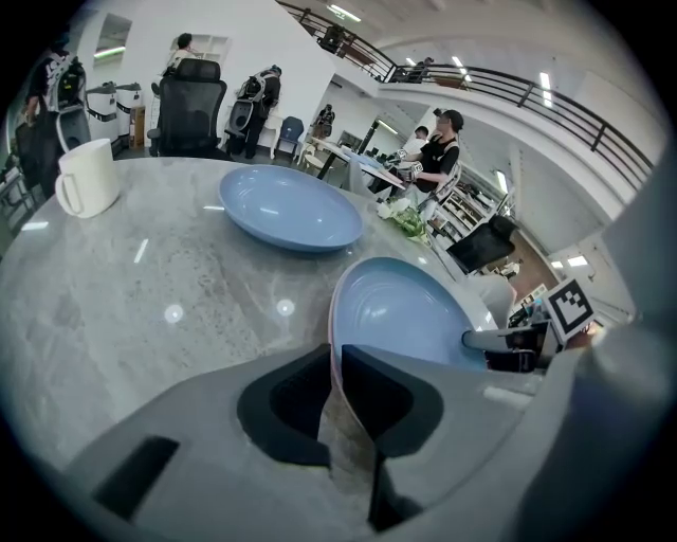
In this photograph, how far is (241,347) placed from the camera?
0.369ft

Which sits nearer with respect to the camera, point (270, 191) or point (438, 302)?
point (438, 302)

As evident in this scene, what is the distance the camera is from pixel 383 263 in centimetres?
20.0

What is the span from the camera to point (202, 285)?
0.416 feet

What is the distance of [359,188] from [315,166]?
3.795 feet

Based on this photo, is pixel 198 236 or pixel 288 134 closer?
pixel 198 236

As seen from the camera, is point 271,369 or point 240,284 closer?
point 271,369

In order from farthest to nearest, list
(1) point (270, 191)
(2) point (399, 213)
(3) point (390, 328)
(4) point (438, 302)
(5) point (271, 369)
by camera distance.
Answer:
1. (2) point (399, 213)
2. (1) point (270, 191)
3. (4) point (438, 302)
4. (3) point (390, 328)
5. (5) point (271, 369)

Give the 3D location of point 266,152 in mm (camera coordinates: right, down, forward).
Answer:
(-1369, -2133, 2486)

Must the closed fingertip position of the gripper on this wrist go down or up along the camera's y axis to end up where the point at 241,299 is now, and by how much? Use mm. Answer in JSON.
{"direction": "up", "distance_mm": 21}

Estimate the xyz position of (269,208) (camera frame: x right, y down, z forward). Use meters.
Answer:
(-0.116, -0.097, 0.246)

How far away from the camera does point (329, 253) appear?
0.241 meters

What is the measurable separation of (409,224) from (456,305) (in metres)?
0.296

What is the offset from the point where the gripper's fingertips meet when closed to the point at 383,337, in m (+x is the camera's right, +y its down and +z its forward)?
(0.041, 0.024, 0.052)

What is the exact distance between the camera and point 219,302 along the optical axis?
4.97 inches

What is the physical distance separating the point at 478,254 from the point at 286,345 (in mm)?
1541

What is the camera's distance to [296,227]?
0.247 meters

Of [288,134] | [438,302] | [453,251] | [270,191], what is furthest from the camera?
[288,134]

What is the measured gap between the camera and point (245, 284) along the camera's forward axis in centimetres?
15.0

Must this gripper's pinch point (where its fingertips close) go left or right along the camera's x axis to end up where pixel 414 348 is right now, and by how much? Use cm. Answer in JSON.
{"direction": "right", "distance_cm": 8.3}

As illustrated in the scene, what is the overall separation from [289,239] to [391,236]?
303 mm

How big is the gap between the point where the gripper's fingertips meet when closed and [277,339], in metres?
0.068

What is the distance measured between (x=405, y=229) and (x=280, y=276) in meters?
0.413

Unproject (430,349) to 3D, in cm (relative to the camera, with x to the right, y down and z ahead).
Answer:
(11.9, 10.9, 17.7)

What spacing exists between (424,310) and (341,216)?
0.225 metres

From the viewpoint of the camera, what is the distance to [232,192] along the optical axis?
0.685 feet

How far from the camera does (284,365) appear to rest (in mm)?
72
